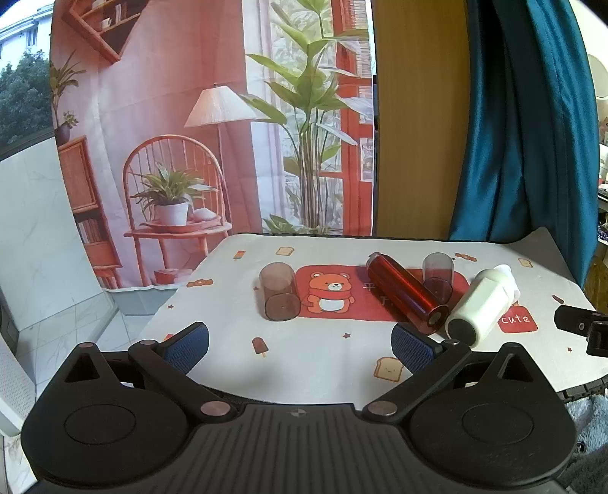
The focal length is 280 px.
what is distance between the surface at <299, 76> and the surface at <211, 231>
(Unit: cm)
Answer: Somewhere around 60.7 cm.
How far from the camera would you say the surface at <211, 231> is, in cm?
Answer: 98.7 cm or so.
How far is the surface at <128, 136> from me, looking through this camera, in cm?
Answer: Approximately 79.8 cm.
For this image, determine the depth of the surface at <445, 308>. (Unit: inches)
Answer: About 16.0 in.
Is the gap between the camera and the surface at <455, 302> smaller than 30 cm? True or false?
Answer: false
